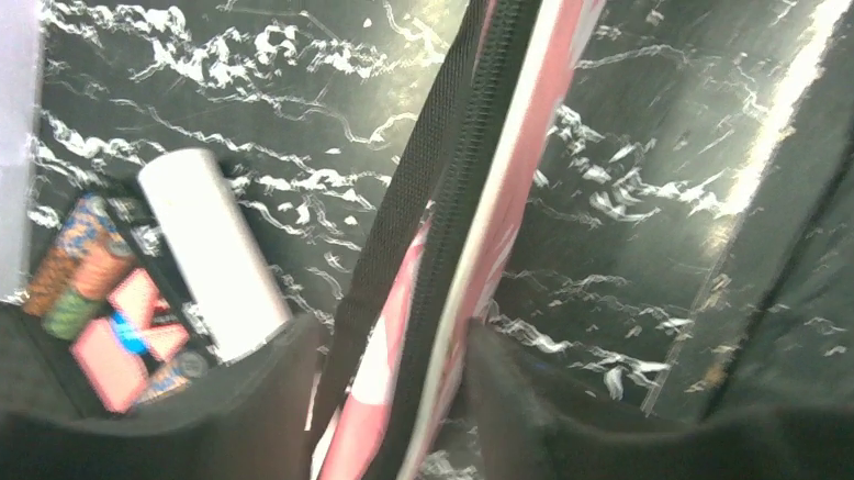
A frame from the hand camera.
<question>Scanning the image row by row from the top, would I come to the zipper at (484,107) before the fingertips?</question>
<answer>Yes.</answer>
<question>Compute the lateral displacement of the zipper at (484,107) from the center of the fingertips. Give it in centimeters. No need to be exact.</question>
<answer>About 2 cm right, I think.</answer>
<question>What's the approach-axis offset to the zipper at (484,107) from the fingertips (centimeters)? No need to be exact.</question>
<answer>That'd be 2 cm.</answer>
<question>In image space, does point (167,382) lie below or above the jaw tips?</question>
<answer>Point (167,382) appears below the jaw tips in the picture.</answer>
